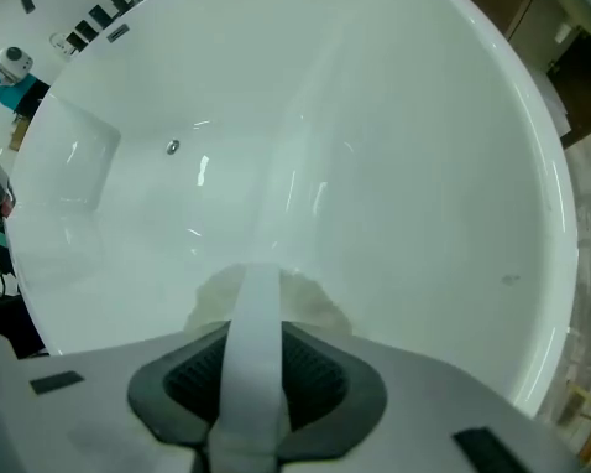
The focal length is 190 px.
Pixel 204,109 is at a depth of 20.2 inches.
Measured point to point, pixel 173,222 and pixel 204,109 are 15.9 inches apart.
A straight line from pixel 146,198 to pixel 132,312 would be 17.3 inches long.
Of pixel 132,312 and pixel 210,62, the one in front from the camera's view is pixel 210,62.
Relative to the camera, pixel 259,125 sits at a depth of 20.8 inches.
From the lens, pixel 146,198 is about 22.3 inches away.
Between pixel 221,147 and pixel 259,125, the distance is 5.6 inches.
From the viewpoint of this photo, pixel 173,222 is 21.1 inches away.
